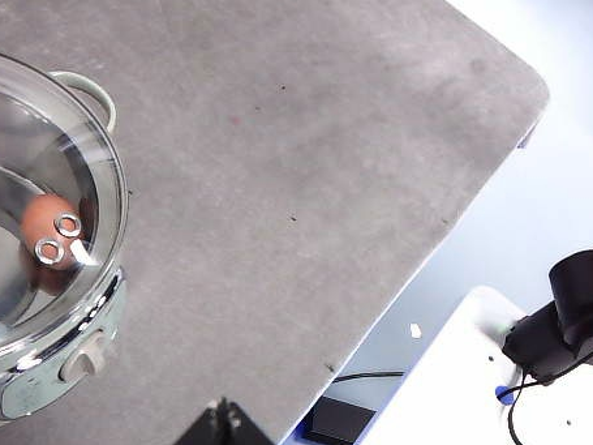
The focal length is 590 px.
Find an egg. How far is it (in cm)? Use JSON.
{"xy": [50, 218], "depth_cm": 36.9}
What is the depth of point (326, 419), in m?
1.40
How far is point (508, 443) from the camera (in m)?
0.54
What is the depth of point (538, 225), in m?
1.73
